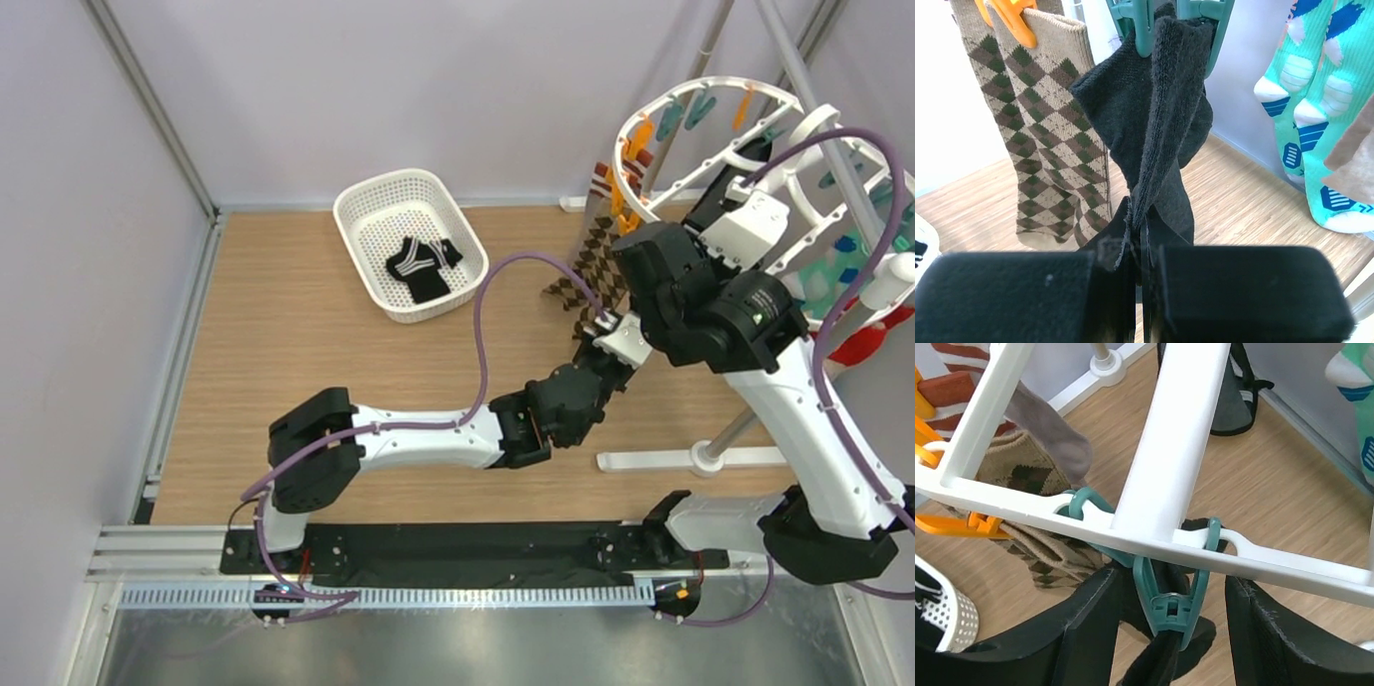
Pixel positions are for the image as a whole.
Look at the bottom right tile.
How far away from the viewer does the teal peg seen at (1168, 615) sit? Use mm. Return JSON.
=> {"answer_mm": 158}
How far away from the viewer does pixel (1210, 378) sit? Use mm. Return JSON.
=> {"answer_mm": 167}
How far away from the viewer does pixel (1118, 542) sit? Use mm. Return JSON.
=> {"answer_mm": 145}
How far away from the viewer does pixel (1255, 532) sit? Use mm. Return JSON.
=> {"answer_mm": 529}
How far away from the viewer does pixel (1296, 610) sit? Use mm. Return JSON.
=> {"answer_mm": 477}
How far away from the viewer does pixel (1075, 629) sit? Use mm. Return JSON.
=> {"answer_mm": 90}
